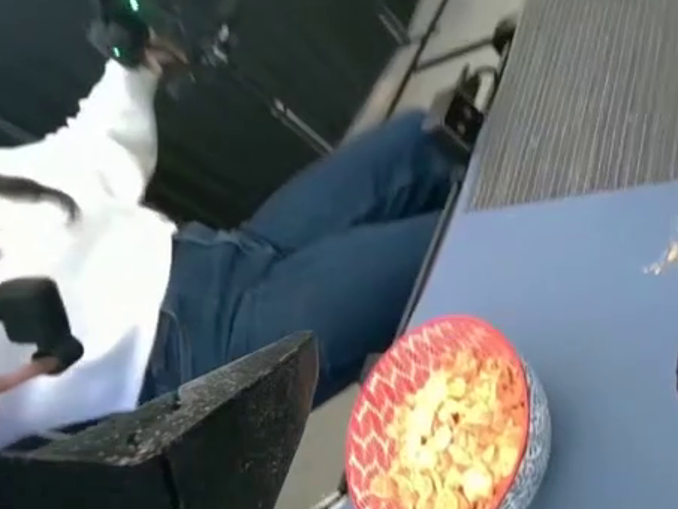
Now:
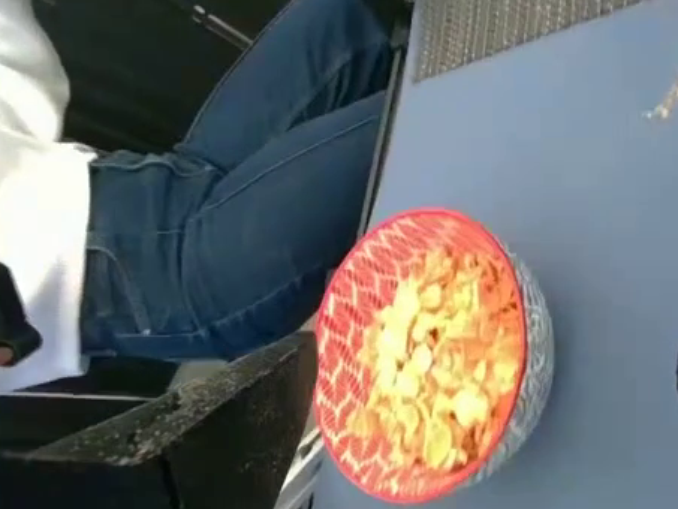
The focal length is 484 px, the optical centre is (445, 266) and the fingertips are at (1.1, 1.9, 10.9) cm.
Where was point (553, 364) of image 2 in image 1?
[548, 454]
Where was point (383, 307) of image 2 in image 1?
[416, 391]
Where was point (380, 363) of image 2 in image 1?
[406, 437]
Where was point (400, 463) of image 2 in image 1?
out of view
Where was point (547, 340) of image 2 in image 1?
[545, 433]
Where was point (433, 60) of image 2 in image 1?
[482, 197]
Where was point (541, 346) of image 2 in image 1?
[539, 437]
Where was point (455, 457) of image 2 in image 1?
out of view
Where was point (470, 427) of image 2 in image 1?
[474, 501]
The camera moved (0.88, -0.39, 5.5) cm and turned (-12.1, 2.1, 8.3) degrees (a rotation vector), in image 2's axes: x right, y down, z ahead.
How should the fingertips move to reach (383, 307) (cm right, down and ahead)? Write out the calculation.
In image 1: (416, 391)
Lens distortion: small
Corrected for the turn = (416, 391) rotated by (12.1, -2.1, -8.3) degrees = (410, 291)
Disparity in x = 410 - 383 = 27 px
Pixels from centre = 410 - 445 = -35 px
Depth = (focal length · move right - pixels from centre · move ahead) / disparity = (484 · 0.88 - (-35) · 5.5) / 27 = (425.92 - (-192.5)) / 27 = 618.42 / 27 = 22.9 cm
Right of the camera = (x - centre x) · depth / focal length = (383 - 445) · 22.9 / 484 = -2.9 cm
Down from the camera = (y - centre y) · depth / focal length = (307 - 266) · 22.9 / 484 = 1.9 cm
Offset = (right, down, depth) - fingertips = (-2.9, 1.9, 22.9) - (1.1, 1.9, 10.9) = (-4.0, 0.0, 12.0) cm
If I closed now, would that point be between the fingertips? no
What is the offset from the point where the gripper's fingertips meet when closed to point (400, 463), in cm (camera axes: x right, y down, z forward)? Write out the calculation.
In image 1: out of view, so can't triangulate
Depth by eye ≈ 18.9 cm
Right of the camera = (x - centre x) · depth / focal length = (400 - 445) · 18.9 / 484 = -1.8 cm
Down from the camera = (y - centre y) · depth / focal length = (463 - 266) · 18.9 / 484 = 7.7 cm
Offset = (right, down, depth) - fingertips = (-1.8, 7.7, 18.9) - (1.1, 1.9, 10.9) = (-2.9, 5.8, 8.0) cm
If I closed now, would that point be between the fingertips? no
